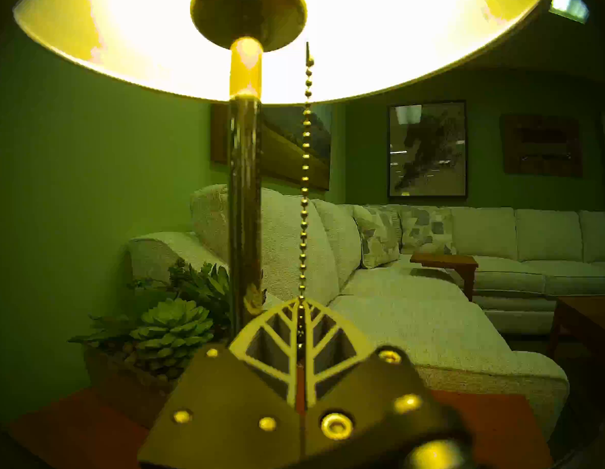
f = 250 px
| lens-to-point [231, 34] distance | 8.5 centimeters |
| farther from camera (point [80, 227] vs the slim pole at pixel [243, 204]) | point [80, 227] |
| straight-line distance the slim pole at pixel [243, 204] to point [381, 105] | 296.9 centimeters |
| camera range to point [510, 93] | 202.9 centimeters |
